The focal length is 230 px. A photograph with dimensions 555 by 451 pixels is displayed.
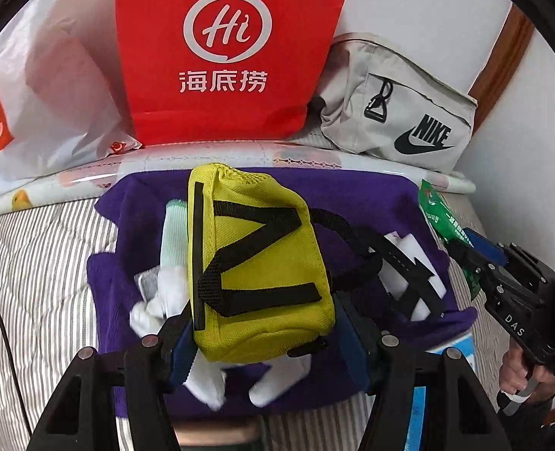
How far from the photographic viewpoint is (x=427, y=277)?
201 millimetres

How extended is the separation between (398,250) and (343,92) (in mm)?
217

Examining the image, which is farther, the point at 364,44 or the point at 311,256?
the point at 364,44

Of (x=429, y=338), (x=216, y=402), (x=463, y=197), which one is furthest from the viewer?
(x=463, y=197)

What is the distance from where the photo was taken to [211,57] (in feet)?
0.612

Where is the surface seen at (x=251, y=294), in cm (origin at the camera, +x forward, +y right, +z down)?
(10.2, -1.2, 3.1)

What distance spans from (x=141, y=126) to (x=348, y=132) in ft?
0.900

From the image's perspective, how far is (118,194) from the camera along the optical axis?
0.178 metres

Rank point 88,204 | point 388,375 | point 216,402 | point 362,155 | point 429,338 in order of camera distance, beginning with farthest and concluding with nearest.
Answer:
point 362,155 > point 88,204 > point 429,338 > point 216,402 > point 388,375

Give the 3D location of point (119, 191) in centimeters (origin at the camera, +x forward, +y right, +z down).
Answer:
(18.0, -14.6, -3.3)

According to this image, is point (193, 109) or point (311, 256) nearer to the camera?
point (311, 256)

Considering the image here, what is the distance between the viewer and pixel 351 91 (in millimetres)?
269

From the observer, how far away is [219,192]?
0.400ft

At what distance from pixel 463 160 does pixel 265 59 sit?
0.619 metres

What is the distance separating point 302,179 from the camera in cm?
24.5

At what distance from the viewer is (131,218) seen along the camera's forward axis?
173mm

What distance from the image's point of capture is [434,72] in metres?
0.242

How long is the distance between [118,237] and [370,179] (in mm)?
273

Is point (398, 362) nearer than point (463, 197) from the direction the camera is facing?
Yes

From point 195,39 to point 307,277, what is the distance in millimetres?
234

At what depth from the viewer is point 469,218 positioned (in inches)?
14.33

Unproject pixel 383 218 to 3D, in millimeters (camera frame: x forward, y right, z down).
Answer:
(271, 133, -9)

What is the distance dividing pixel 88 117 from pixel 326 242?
30.3cm
